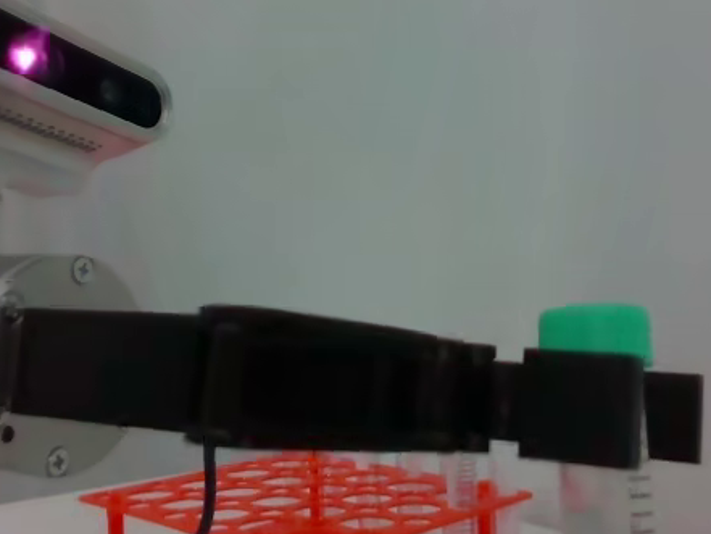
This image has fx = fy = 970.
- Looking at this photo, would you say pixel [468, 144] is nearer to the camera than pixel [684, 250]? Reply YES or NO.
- NO
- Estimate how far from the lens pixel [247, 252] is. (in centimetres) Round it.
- 89 centimetres
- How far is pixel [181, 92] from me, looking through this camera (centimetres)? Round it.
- 95 centimetres
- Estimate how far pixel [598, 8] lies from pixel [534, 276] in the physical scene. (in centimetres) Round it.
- 18 centimetres
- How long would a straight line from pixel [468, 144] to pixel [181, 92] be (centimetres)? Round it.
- 37 centimetres
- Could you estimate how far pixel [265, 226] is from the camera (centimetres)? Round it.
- 87 centimetres
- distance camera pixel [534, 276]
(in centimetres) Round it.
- 66 centimetres
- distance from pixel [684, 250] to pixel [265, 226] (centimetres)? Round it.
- 40 centimetres
